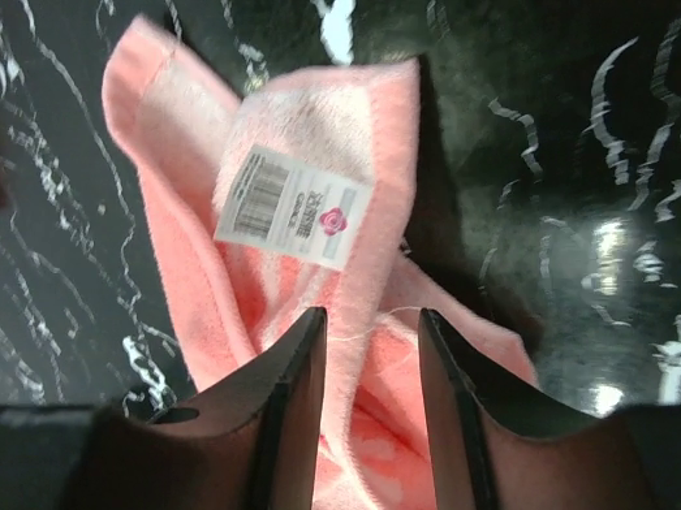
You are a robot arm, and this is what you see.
How far forward, along the gripper's axis, is the salmon-pink towel @ <344, 120> from the tips of the jaws? Report lengths in centimetres. Roughly is fine.
Answer: 6 cm
left or right to line up w/ the small label @ <301, 211>?
Answer: Left
Relative to the TCP, is the barcode label @ <261, 202> off to the right? Return a boolean.
Answer: False
I'd like the distance from the camera to the small label @ <301, 211>. Report lengths in centimetres. Roughly is fine.
Answer: 17 cm
Would the hand remain short of the barcode label @ <261, 202> following a 6 cm forward move along its axis? Return a boolean.
Answer: False
